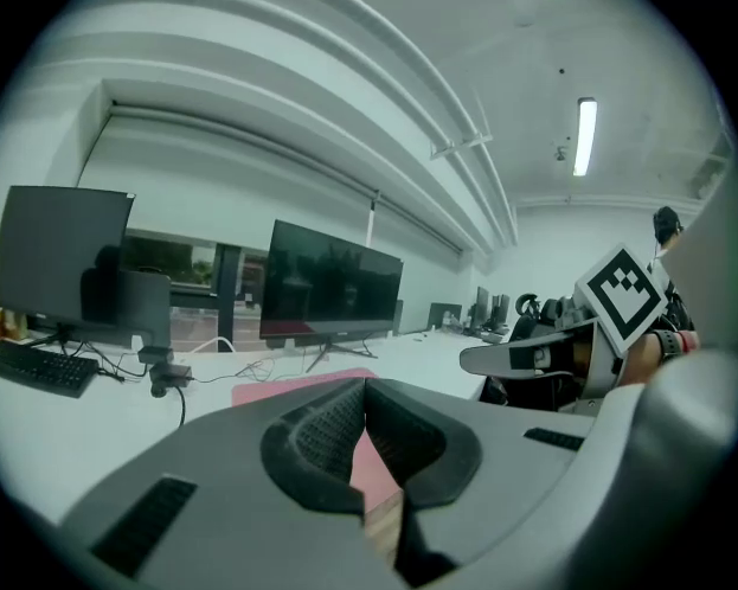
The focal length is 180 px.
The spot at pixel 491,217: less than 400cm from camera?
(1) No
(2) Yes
(2)
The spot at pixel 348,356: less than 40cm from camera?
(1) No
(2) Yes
(1)
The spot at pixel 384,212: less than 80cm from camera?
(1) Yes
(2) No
(2)
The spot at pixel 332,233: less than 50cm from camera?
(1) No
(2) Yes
(1)
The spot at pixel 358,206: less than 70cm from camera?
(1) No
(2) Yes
(1)
